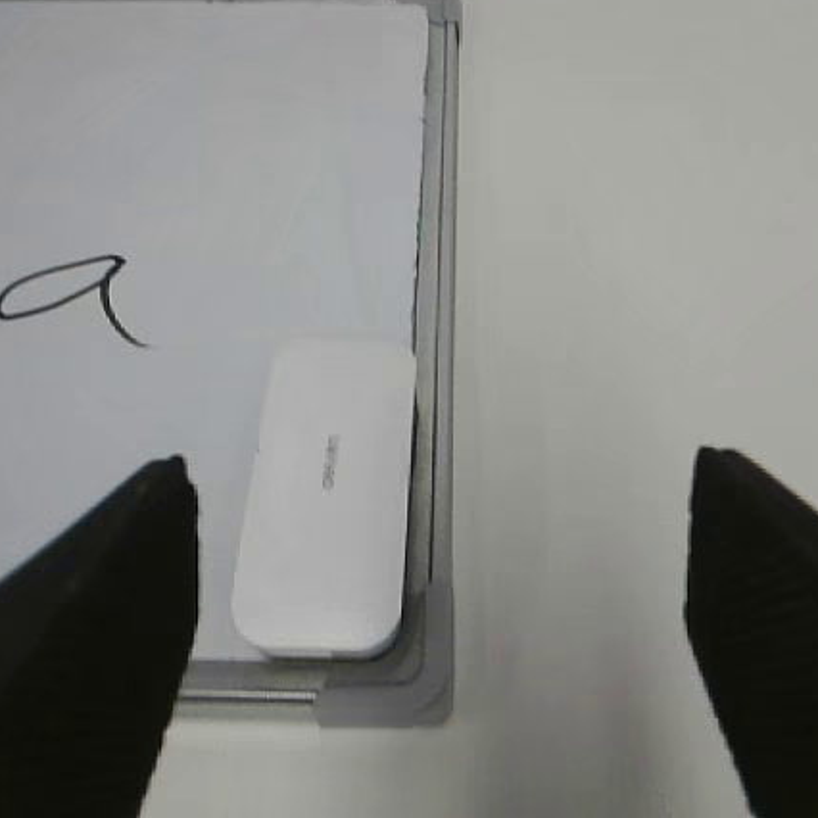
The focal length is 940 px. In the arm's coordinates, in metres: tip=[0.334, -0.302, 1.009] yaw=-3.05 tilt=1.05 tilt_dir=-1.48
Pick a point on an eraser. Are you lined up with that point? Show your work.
Eraser: pixel (329, 498)
Going straight down, the gripper lands at: (422, 814)
Gap right in the picture ≈ -0.035 m
Gap up in the picture ≈ 0.102 m
Picture right, in the arm's axes = (cos(yaw), sin(yaw)) = (cos(-3.05), sin(-3.05)) = (-0.996, -0.091)
Picture up, in the arm's axes = (-sin(yaw), cos(yaw)) = (0.091, -0.996)
Move = gap right * picture right + gap up * picture up = -0.035 * (-0.996, -0.091) + 0.102 * (0.091, -0.996) = (0.044, -0.098) m
Target = tip + move = (0.334, -0.302) + (0.044, -0.098) = (0.378, -0.400) m
Length of the move = sqrt(0.044^2 + (-0.098)^2) = 0.107 m
Lined up (within 0.02 m)? 0.107 >= 0.02, so no
